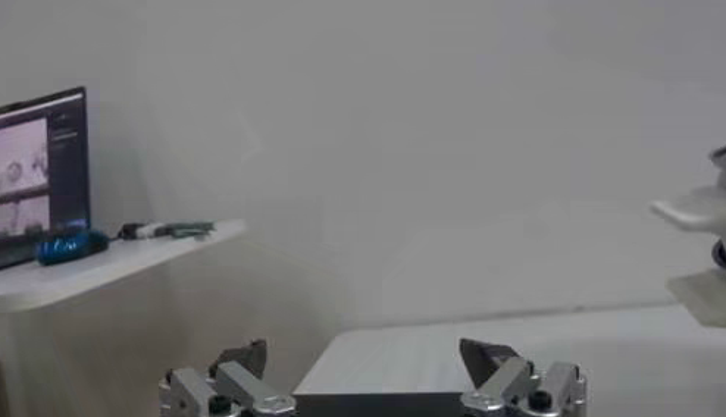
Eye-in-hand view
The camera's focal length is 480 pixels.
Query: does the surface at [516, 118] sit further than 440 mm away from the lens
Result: yes
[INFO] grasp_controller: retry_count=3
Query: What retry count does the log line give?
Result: The log line gives a retry count of 3.
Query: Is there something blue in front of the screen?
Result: Yes, there is a shiny blue object there.
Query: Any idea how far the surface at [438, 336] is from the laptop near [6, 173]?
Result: 703 mm
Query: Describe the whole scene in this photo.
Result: A two-jawed metal gripper reaches in from the bottom edge, in front of a white surface and a plain pale wall. On the left, a screen, a shiny blue object and a few small items sit on a white shelf or tabletop. Pale, partly cut-off objects show at the right edge.
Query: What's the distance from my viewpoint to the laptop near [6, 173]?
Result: 724 mm
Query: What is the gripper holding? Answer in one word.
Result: Nothing
